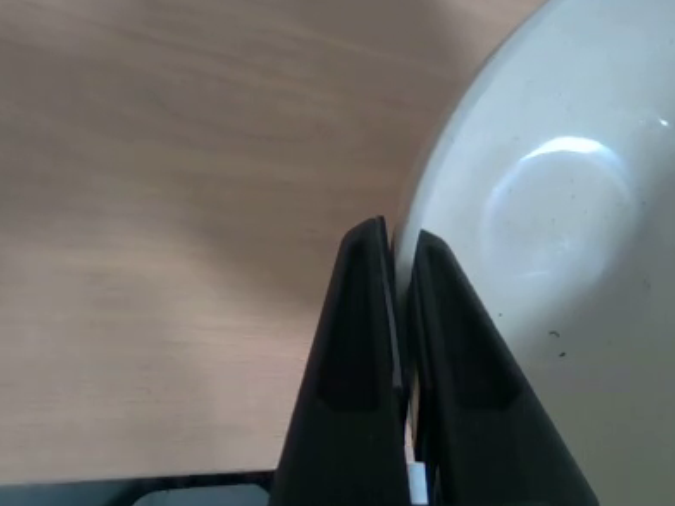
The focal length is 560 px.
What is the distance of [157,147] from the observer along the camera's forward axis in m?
0.162

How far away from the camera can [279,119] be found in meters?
0.175

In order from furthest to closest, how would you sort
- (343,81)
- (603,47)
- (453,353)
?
(343,81) > (603,47) > (453,353)

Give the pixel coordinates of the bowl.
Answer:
(663,262)

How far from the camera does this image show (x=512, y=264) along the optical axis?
0.524 ft

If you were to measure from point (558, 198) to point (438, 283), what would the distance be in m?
0.081

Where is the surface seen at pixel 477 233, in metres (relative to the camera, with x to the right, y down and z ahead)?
(0.038, -0.005, 0.153)

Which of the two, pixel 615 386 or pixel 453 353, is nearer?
pixel 453 353

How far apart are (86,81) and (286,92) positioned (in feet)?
0.186

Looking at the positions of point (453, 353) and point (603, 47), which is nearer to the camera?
point (453, 353)

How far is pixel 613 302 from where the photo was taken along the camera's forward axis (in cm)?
16.8

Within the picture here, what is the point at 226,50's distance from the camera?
167mm

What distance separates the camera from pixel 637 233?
16.7 centimetres

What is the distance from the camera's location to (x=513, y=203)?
0.156 m

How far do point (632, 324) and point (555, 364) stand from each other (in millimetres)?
27

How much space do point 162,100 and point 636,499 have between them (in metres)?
0.170

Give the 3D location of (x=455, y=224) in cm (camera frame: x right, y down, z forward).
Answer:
(3.1, -0.7, 14.8)

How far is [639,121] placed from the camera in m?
0.154
